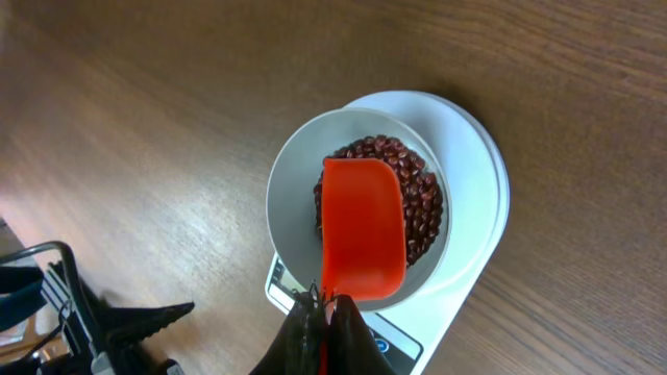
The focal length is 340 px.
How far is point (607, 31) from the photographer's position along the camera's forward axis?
20.5 cm

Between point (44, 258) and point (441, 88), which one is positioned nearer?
point (441, 88)

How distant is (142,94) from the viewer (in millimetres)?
434

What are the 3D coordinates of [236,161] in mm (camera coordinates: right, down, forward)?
(-100, -26, 358)

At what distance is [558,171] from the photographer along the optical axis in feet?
0.720

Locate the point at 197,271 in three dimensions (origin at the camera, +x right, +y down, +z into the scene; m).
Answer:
(-0.155, 0.099, 0.393)

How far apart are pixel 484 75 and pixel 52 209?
0.678 meters

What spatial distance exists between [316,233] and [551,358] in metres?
0.180

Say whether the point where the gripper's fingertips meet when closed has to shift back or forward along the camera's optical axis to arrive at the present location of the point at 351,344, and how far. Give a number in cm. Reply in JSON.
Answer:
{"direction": "back", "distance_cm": 3.1}

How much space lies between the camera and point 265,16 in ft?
1.096

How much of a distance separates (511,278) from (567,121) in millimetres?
111

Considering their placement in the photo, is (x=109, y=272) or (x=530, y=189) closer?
(x=530, y=189)

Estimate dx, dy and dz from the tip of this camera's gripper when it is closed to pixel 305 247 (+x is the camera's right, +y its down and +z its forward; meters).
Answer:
(-0.017, 0.008, 0.145)

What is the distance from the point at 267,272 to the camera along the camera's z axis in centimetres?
34.2

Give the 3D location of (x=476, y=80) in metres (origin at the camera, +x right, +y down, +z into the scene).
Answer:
(0.105, -0.076, 0.242)

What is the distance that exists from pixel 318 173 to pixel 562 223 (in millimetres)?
167

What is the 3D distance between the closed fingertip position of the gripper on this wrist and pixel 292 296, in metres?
0.223

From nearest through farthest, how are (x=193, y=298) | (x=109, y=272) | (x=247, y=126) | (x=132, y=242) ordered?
1. (x=247, y=126)
2. (x=193, y=298)
3. (x=132, y=242)
4. (x=109, y=272)

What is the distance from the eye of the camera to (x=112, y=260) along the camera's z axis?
48.3 cm

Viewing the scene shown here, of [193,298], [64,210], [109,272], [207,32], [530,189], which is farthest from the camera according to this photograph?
[64,210]

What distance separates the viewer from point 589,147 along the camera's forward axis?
0.211 m

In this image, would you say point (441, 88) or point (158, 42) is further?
point (158, 42)

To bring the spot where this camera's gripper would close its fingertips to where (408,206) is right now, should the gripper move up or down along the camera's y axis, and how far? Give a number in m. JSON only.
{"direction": "up", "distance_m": 0.022}

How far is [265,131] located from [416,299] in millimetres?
208

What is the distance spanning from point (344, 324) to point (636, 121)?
23.1cm

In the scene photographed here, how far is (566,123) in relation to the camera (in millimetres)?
216

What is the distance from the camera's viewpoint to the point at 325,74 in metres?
0.302
